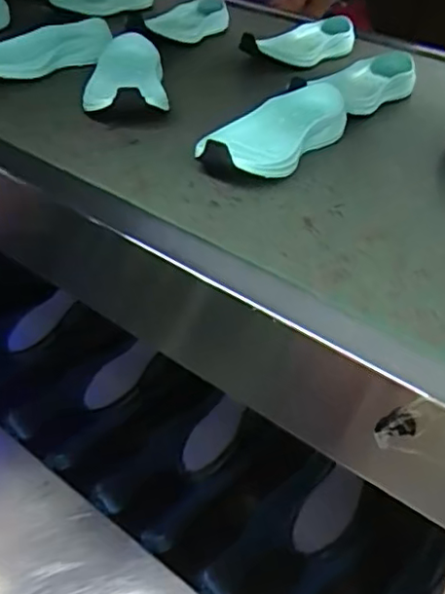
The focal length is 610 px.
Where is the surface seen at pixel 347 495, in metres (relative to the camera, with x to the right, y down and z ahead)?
(0.159, 0.253, 0.768)

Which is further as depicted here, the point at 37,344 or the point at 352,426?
the point at 37,344

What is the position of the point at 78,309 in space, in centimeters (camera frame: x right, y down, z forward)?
(-23.9, 2.0, 104.7)

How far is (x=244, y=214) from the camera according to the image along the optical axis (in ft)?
1.673

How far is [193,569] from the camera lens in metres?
0.742

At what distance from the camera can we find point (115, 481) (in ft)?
2.737

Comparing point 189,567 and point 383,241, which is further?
point 189,567

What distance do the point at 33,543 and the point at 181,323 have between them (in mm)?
342

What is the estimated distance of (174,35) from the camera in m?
0.927

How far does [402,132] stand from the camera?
0.730m

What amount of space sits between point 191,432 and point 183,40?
0.587m

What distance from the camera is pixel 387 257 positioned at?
0.468 m

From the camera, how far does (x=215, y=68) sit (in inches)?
32.94

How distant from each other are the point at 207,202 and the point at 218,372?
1.405 feet

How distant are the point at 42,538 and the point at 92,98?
0.491 meters

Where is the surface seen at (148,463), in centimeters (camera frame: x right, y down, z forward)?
(-10.2, 23.1, 86.1)

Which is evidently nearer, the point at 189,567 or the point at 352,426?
the point at 189,567

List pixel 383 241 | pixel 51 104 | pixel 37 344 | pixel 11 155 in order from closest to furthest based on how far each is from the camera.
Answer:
pixel 383 241 → pixel 11 155 → pixel 51 104 → pixel 37 344

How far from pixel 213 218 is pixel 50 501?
1.457 feet

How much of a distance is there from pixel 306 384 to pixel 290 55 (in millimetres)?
470

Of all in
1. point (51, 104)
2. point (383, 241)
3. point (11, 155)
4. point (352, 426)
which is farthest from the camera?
point (352, 426)

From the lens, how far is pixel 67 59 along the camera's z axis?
78.0 cm

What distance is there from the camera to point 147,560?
688 millimetres
